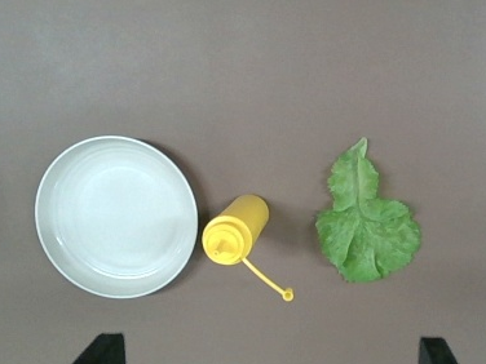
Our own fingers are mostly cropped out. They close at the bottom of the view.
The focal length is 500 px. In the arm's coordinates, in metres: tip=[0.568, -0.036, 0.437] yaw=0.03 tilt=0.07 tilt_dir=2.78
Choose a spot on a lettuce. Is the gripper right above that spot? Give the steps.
Lettuce: pixel (367, 223)
Spot straight below the gripper: (319, 183)
Offset right in the picture ≈ 0.057 m
Offset up in the picture ≈ -0.046 m
Picture right, in the arm's axes = (cos(yaw), sin(yaw)) = (cos(0.03), sin(0.03)) = (1.000, 0.030)
Picture up, in the arm's axes = (-sin(yaw), cos(yaw)) = (-0.030, 1.000)
Move = offset right × picture right + offset up × picture up = 0.057 × (1.000, 0.030) + (-0.046) × (-0.030, 1.000) = (0.058, -0.044) m
Goal = tip + move = (0.568, -0.036) + (0.058, -0.044) = (0.626, -0.080) m
Distance to move = √(0.058² + (-0.044)²) = 0.073 m
Lined up (within 0.02 m)? 0.073 ≥ 0.02, so no
